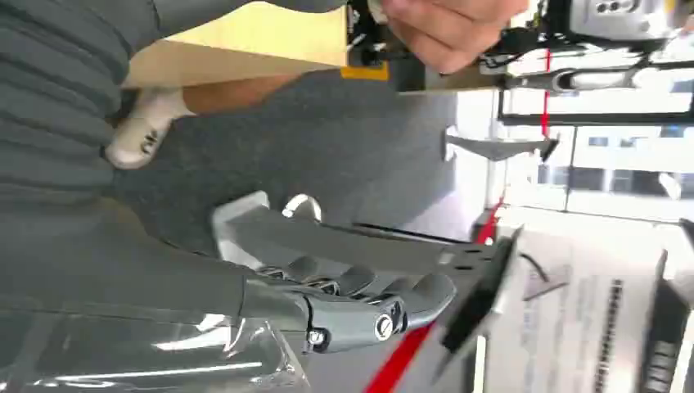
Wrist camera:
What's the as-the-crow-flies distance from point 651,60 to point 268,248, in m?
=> 1.814 m
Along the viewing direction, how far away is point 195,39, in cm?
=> 42.2 cm
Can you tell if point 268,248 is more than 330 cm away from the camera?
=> no
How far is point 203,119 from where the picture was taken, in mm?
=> 1420 mm
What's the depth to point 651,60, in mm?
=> 1519 mm
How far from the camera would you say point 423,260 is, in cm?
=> 101.5 cm
